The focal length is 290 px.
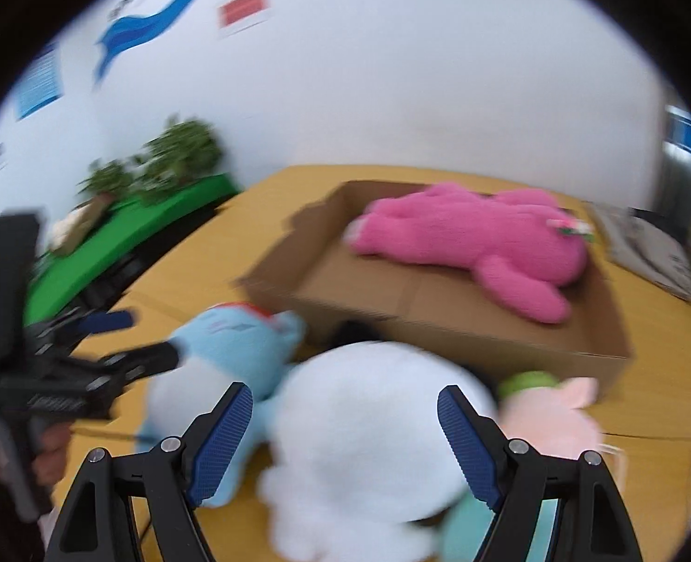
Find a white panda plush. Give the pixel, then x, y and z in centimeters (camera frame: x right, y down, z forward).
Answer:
(366, 432), at (1.2, 8.6, 14.7)

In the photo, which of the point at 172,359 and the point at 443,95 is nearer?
the point at 172,359

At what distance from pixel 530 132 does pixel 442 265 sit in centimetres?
64.7

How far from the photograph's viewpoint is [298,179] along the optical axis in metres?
0.905

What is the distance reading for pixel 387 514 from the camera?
136 mm

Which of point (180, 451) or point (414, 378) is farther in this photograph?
point (414, 378)

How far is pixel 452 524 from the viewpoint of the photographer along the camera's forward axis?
0.136 m

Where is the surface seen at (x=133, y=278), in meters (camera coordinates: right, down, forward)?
(-0.929, -0.035, 1.010)

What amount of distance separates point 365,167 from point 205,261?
63.5 cm

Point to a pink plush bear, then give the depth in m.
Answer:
(473, 237), 0.361 m

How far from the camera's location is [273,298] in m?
0.300

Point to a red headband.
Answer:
(256, 309)

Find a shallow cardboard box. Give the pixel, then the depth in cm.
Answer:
(505, 349), 22.0 cm

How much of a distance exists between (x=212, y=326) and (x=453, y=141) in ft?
2.861

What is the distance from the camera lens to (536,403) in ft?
0.555

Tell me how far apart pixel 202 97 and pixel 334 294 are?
123.3 cm

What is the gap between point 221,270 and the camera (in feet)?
1.683

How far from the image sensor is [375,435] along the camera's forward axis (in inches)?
5.71

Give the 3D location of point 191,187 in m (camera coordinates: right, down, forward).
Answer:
(-0.696, -0.441, 1.128)

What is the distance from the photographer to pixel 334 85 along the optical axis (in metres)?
0.817
